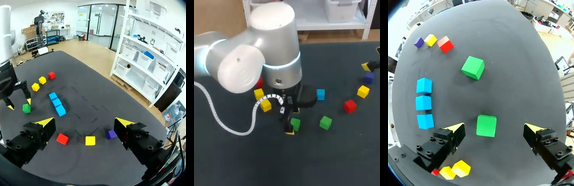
1. If you measured straight from point (482,101) to the green cube at (486,125) with a ruler, what would you get? Answer in inches. Leave out the unit.
2.0
2. Guess how far point (515,106) is from the lens. Answer in inches. Leave out the unit.
5.6
3. Next: depth of point (435,82) minus depth of point (487,134). Answer in inches. Leave out the unit.
2.4
4. Depth reading at the green cube at (486,125)? Answer in inches. Leave out the unit.
4.6
